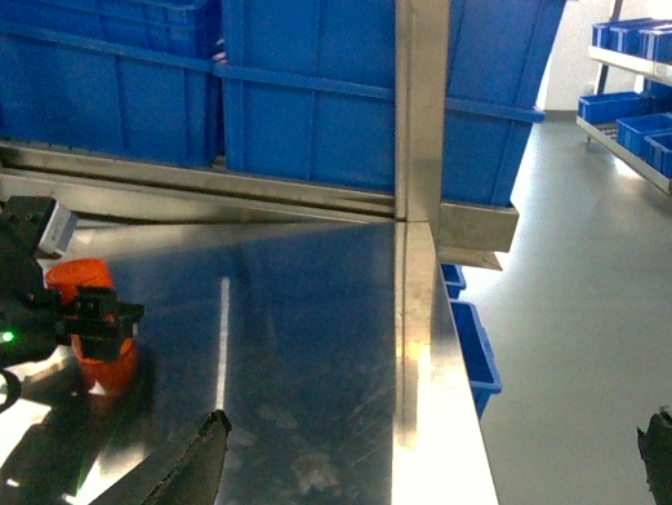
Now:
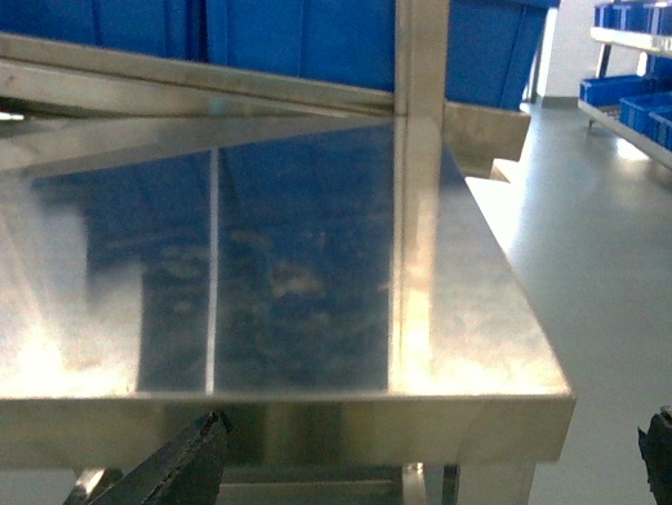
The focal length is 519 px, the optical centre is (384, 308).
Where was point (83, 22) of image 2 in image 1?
[112, 129]
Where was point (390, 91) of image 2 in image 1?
[391, 194]
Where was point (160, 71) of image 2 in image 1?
[183, 179]
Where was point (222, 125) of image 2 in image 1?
[240, 238]
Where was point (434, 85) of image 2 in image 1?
[431, 196]
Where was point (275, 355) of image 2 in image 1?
out of view
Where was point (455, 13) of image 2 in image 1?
[451, 125]
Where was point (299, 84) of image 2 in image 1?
[309, 189]
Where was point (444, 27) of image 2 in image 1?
[440, 148]
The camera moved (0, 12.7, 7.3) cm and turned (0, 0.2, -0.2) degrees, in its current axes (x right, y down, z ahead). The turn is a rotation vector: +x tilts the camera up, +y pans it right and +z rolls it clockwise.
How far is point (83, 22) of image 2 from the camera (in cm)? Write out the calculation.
Same point in image 1: (112, 129)
Lens distortion: small
Without the rotation = (112, 129) rotated by (0, -0.2, 0.2) degrees = (110, 128)
Parallax in y = 128 − 22 = 106 px
Pixels from centre = 128 − 308 = -180 px
Depth = (focal length × move down − pixels from centre × move ahead) / parallax = (519 × 12.7 − (-180) × 7.3) / 106 = (6591.3 − (-1314)) / 106 = 7905.3 / 106 = 74.6 cm
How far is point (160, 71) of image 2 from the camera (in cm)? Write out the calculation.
Same point in image 1: (183, 179)
Lens distortion: small
Without the rotation = (183, 179) rotated by (0, -0.2, 0.2) degrees = (181, 178)
Parallax in y = 178 − 71 = 107 px
Pixels from centre = 178 − 308 = -130 px
Depth = (focal length × move down − pixels from centre × move ahead) / parallax = (519 × 12.7 − (-130) × 7.3) / 107 = (6591.3 − (-949)) / 107 = 7540.3 / 107 = 70.5 cm
